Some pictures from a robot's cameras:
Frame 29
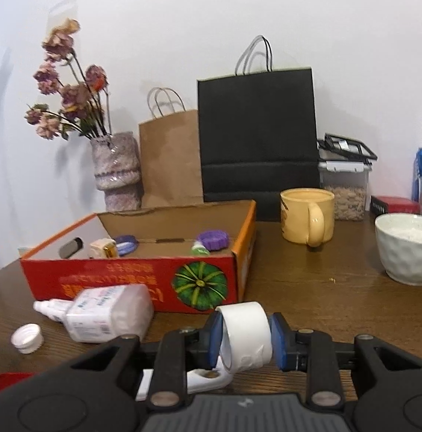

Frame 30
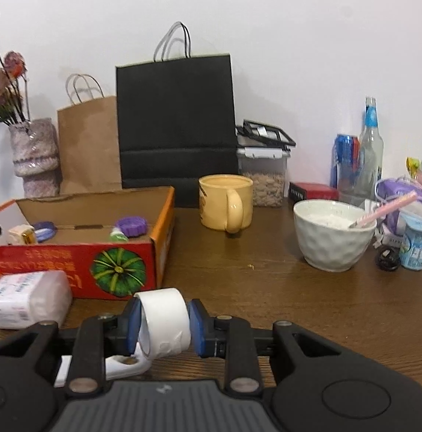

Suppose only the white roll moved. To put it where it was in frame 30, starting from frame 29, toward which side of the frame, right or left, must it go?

left

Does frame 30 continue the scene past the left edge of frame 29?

no

